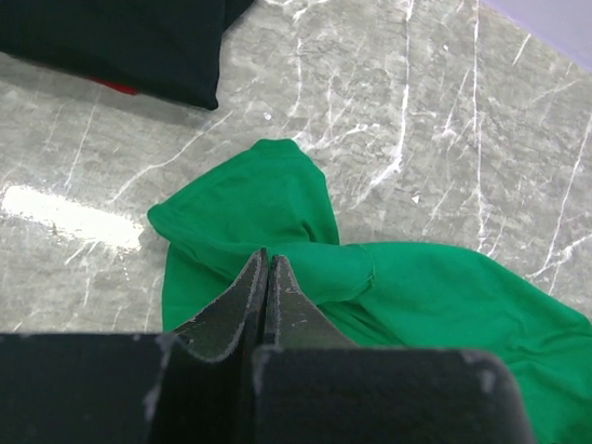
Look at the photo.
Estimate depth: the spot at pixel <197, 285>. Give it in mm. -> 342 millimeters.
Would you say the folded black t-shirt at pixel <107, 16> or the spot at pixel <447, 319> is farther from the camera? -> The spot at pixel <447, 319>.
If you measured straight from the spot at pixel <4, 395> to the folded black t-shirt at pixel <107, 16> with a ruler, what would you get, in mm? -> 323 millimeters.
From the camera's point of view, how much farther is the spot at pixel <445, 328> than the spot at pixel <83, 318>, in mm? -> 95 millimeters.
